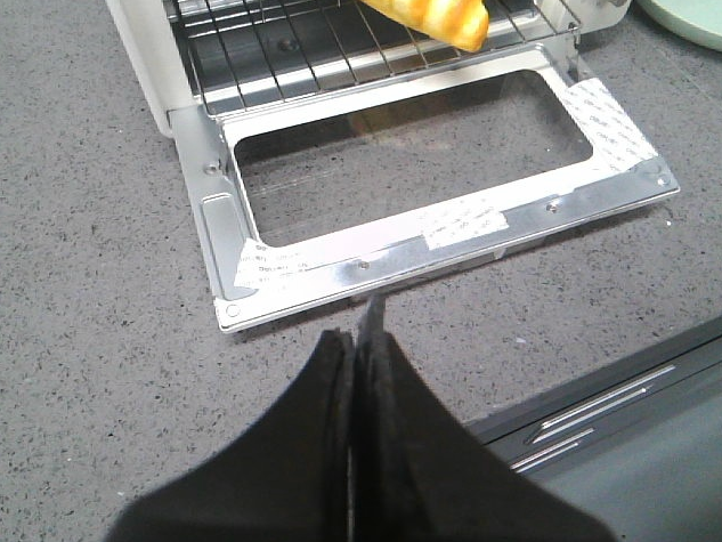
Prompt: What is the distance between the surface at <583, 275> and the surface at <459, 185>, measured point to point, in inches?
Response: 3.9 in

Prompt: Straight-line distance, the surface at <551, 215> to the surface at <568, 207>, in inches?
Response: 0.5 in

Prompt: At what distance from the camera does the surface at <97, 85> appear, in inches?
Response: 17.1 in

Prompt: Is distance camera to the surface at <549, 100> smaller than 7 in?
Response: nope

